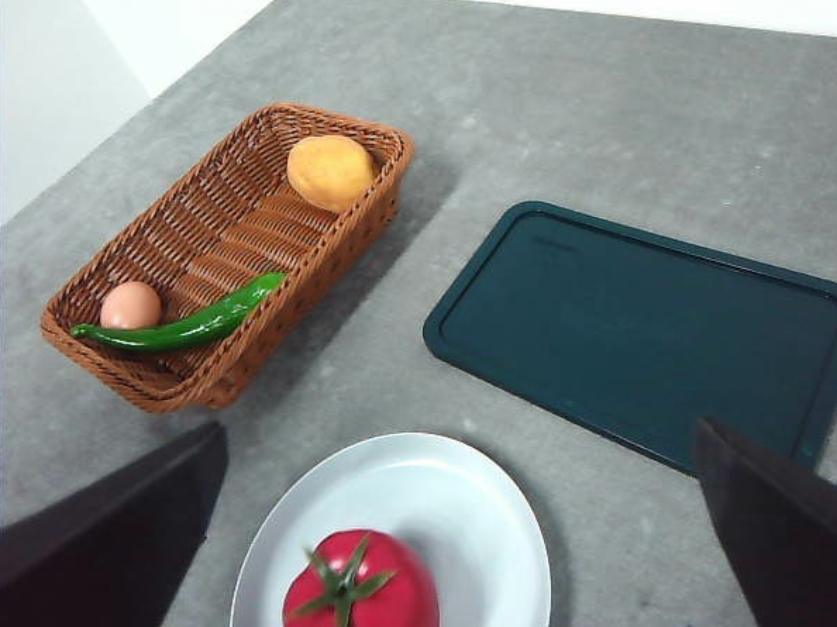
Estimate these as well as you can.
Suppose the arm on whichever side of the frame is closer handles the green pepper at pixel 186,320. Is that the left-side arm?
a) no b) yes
b
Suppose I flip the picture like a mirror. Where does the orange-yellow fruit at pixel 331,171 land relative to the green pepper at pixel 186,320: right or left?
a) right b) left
b
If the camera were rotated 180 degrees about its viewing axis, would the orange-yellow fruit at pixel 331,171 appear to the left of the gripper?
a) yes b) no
b
